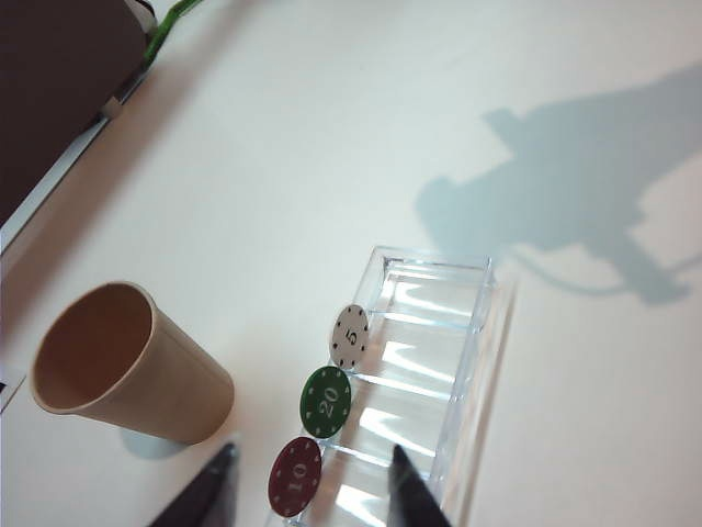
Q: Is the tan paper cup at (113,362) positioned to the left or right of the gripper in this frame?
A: left
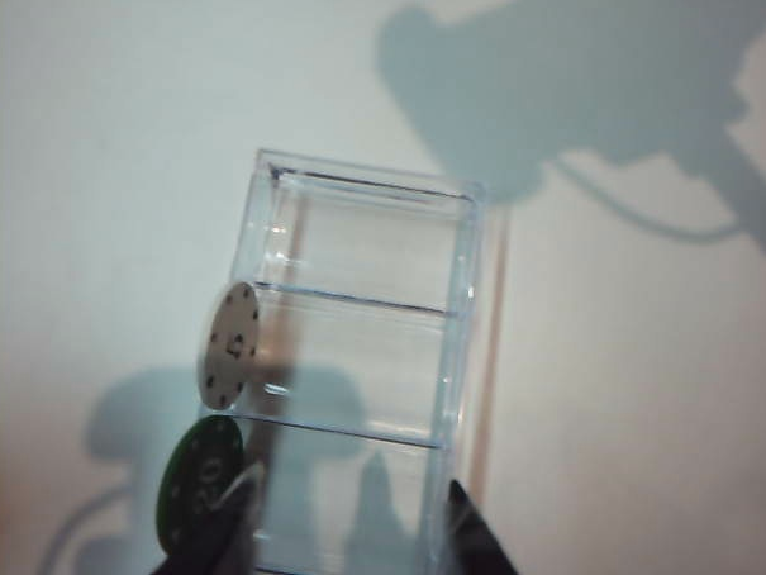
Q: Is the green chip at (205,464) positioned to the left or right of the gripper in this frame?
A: left
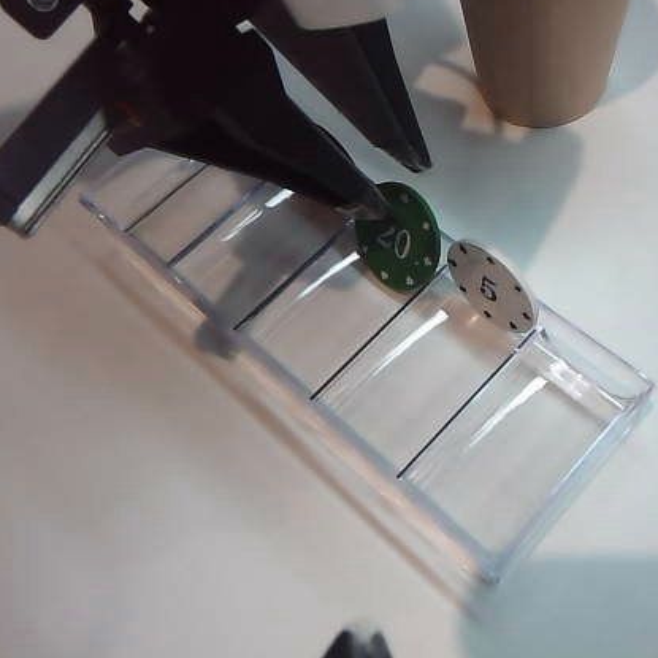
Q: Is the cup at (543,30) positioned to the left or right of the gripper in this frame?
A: right
